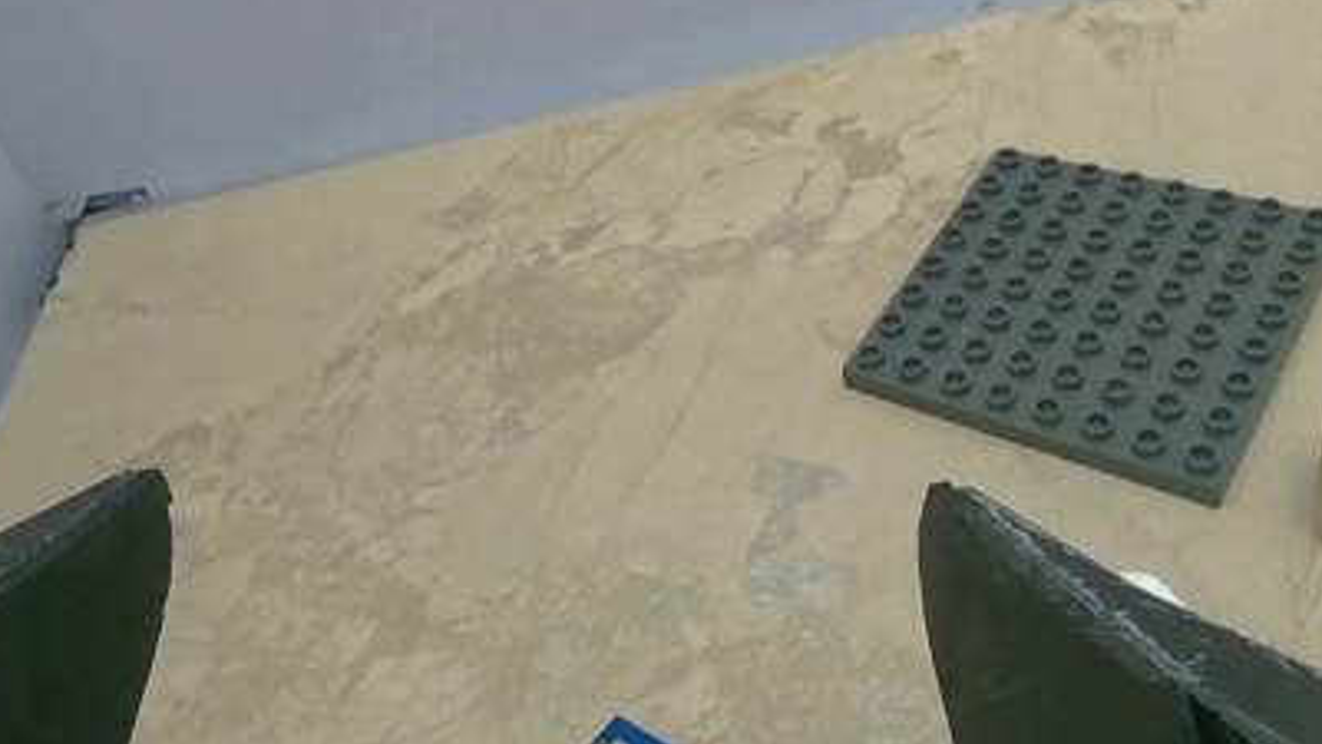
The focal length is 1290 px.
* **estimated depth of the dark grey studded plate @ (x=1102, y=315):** 17 inches
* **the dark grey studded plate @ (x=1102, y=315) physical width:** 5 inches
